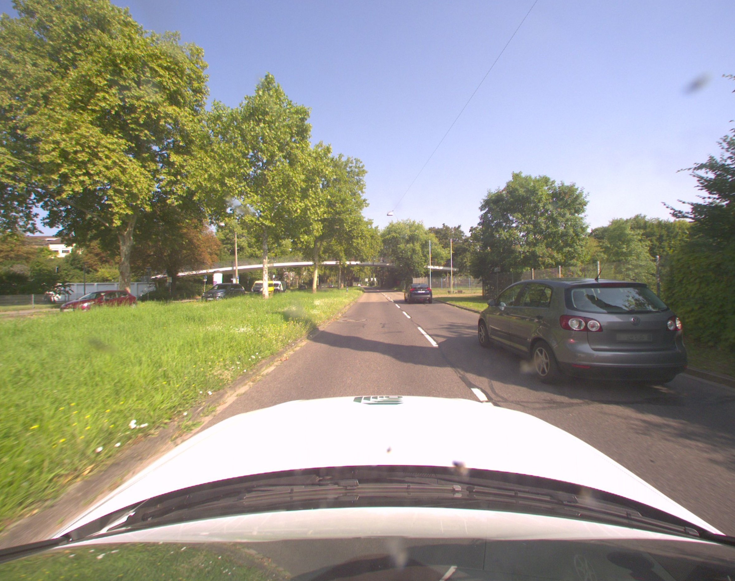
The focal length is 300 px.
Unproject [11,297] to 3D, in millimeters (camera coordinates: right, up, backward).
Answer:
(-30843, -568, -26926)

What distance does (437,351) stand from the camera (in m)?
6.55

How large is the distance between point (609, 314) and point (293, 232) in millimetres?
23312

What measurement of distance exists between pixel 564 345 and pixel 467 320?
7814 mm

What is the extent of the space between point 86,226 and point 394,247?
38319 mm

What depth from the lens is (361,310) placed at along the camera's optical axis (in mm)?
17443

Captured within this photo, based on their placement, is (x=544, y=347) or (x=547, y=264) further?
(x=547, y=264)

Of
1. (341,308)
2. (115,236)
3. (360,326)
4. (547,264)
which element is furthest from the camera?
(115,236)

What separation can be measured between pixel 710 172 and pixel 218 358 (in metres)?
9.58

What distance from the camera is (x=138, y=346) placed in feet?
15.1

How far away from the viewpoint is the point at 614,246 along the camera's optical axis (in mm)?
36839

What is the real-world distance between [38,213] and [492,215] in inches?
1280

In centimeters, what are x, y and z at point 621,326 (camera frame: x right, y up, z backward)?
(301, -42, -350)

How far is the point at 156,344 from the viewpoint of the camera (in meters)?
4.72

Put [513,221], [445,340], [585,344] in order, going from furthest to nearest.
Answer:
[513,221] > [445,340] > [585,344]

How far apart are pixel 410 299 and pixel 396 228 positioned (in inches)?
1165

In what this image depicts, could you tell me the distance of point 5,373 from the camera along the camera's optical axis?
3507 millimetres

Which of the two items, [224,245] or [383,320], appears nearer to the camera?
[383,320]

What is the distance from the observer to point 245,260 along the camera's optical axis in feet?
212

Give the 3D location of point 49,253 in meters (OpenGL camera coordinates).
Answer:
(-72.34, 8.31, -70.12)

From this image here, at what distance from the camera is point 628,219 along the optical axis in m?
36.4

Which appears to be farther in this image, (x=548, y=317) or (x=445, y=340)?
(x=445, y=340)

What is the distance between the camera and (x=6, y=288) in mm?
29224
